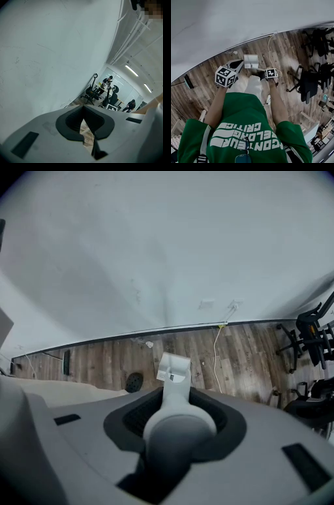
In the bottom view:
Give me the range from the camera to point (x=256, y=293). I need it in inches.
18.5 inches

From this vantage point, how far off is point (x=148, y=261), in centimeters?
31.4 centimeters

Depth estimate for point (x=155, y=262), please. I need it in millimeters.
320 millimeters

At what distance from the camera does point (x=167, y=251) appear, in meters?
0.282 meters

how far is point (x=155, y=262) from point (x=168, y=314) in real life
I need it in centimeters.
36.3 centimeters

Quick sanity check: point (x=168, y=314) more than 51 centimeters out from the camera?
yes

